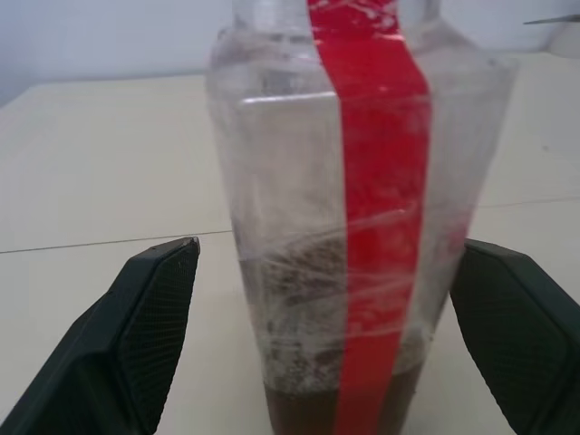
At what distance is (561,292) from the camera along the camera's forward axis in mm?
64

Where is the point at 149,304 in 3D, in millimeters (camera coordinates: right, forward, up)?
(-26, 66, -16)

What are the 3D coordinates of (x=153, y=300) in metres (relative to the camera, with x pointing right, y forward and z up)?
(-0.026, 0.068, -0.016)

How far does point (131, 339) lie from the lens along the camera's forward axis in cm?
6.0

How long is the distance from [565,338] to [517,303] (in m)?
0.01

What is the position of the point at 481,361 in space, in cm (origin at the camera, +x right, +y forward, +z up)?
(4.1, 7.5, -3.0)

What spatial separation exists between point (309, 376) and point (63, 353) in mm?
42

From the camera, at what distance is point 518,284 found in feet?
0.22

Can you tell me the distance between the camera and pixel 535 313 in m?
0.06

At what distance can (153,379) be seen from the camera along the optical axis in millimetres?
67

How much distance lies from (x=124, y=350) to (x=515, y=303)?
0.07 meters

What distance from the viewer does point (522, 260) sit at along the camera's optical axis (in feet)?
0.23

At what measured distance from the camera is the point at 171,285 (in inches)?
3.02

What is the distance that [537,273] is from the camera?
68mm

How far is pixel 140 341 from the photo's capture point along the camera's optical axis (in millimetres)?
63
